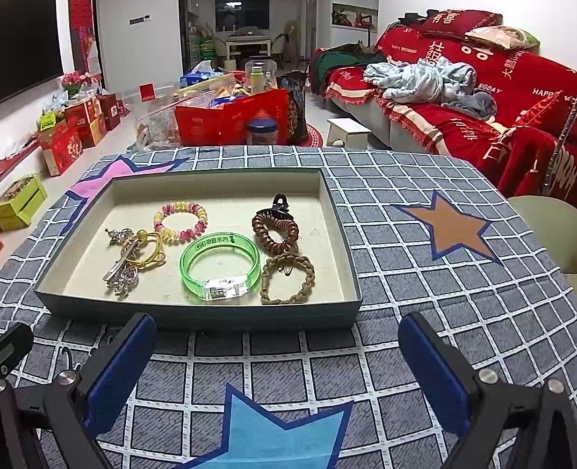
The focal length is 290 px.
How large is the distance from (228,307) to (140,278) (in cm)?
11.6

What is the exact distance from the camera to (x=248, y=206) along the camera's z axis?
0.349m

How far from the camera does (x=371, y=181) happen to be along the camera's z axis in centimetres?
41.8

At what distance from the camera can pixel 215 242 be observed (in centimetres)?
28.6

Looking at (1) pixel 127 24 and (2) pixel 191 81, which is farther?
(1) pixel 127 24

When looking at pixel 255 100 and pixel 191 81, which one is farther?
pixel 191 81

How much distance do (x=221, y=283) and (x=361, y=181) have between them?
0.270 metres

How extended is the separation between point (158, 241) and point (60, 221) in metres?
0.205

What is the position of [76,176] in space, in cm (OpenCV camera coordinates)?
(-152.0, -41.9, 163.6)

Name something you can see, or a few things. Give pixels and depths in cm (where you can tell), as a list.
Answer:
- shallow grey cardboard tray (199,318): 20.4 cm
- red-covered sofa (538,80)
- see-through green plastic bangle (218,266)

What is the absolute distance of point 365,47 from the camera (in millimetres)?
2581

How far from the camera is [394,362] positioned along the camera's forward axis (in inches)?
7.80

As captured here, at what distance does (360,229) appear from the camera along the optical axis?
326 millimetres

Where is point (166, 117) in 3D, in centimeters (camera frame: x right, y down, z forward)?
(-37.2, -36.1, 77.8)

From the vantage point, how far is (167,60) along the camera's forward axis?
3780 mm

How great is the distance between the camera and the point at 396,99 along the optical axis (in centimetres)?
137.9

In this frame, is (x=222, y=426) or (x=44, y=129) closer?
(x=222, y=426)

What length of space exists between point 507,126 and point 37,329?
72.13 inches
